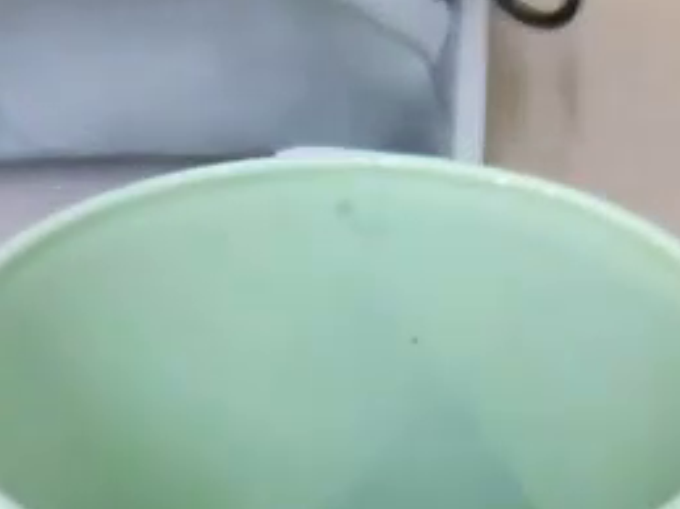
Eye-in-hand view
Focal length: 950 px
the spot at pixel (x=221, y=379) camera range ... 4.8 inches.
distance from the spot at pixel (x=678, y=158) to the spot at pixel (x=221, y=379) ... 9.2 inches.
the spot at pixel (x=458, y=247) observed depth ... 4.6 inches.
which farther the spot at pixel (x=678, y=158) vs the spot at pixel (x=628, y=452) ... The spot at pixel (x=678, y=158).
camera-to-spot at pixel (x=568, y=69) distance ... 12.7 inches.
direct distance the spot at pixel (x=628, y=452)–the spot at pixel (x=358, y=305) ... 1.5 inches.
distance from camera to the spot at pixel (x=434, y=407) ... 4.9 inches.
